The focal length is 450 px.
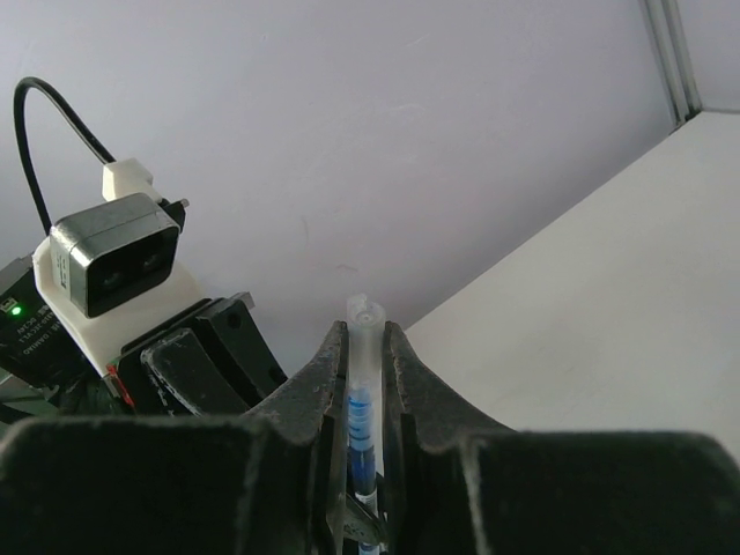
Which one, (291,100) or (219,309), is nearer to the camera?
(219,309)

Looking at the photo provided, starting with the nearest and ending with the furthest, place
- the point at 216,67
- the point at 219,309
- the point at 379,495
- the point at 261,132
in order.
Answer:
the point at 379,495, the point at 219,309, the point at 216,67, the point at 261,132

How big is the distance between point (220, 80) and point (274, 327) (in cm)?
38.2

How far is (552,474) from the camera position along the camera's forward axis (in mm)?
32

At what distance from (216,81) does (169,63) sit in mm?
59

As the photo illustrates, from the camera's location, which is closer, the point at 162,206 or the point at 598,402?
the point at 162,206

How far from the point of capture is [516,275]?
0.666 m

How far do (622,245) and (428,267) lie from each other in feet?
0.972

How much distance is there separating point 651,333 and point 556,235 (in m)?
0.240

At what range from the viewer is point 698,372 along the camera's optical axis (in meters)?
0.418

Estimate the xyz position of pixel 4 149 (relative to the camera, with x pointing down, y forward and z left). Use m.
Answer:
(-0.161, 0.565, 0.467)

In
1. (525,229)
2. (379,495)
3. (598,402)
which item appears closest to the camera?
(379,495)

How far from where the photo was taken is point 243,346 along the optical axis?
208 millimetres

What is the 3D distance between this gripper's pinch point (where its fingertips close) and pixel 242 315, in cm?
8.8

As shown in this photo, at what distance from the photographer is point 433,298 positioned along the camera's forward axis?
0.796m

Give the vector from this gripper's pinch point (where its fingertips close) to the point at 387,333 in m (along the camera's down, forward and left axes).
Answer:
(0.000, -0.018, -0.006)

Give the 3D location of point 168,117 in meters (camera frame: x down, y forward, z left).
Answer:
(-0.210, 0.589, 0.270)

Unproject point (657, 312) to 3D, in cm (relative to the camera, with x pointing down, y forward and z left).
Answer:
(3.9, 48.8, -30.9)

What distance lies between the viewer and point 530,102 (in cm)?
69.1

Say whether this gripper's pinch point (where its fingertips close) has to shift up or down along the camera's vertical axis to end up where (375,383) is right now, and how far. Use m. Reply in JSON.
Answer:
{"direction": "down", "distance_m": 0.019}

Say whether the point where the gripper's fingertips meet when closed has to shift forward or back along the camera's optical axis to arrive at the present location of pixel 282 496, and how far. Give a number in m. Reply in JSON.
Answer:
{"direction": "back", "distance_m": 0.102}

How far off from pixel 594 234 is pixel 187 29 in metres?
0.602

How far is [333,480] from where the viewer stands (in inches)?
2.74

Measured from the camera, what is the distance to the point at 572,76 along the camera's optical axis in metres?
0.689

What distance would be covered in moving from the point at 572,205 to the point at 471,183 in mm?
200

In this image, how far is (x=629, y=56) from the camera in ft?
2.278

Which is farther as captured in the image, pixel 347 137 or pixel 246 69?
pixel 347 137
